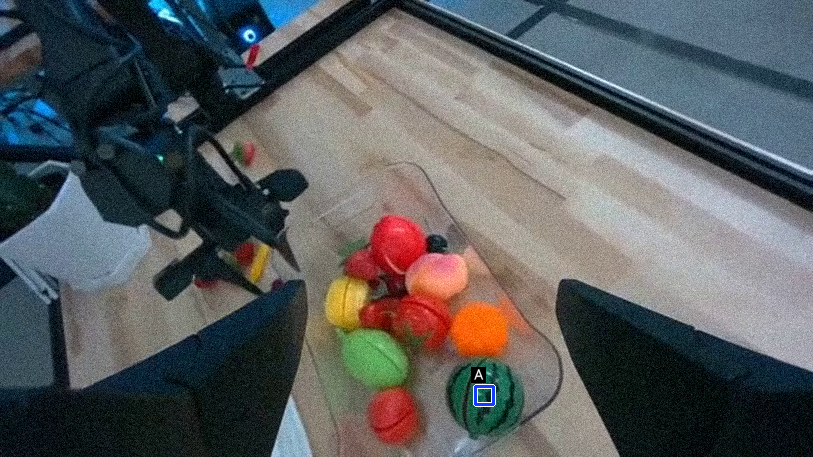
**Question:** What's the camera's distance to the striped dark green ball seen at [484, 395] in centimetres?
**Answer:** 31.3

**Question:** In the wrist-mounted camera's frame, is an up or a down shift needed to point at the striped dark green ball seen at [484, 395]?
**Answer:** down

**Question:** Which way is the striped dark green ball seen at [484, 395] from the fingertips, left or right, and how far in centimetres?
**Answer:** right by 4.9

